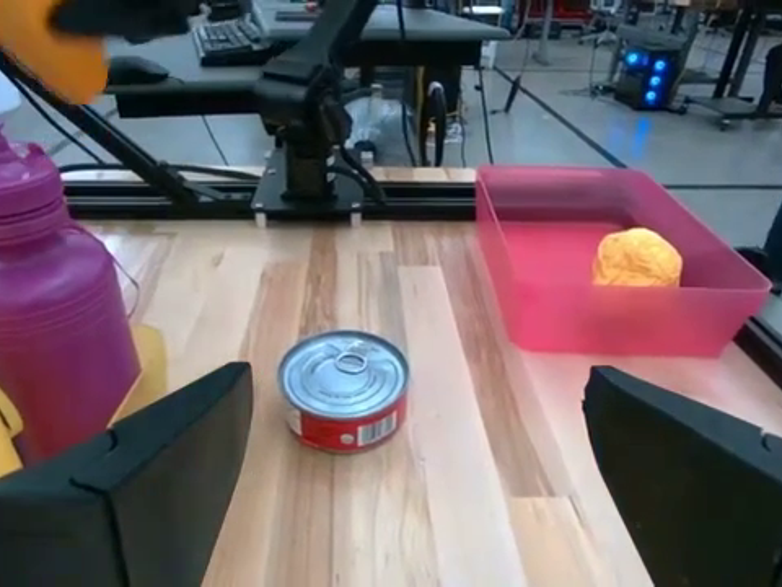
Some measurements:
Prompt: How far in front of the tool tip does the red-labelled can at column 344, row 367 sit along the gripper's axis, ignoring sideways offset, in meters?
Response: 0.215 m

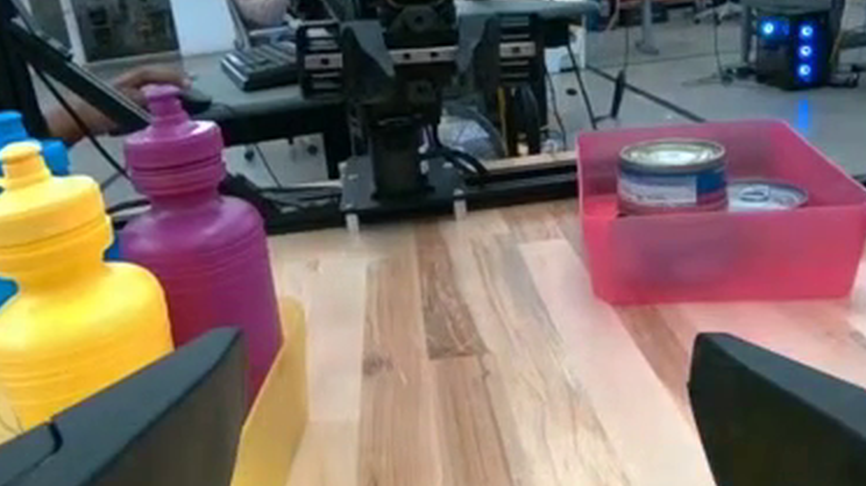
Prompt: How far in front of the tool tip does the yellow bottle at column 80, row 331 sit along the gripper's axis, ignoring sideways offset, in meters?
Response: 0.150 m

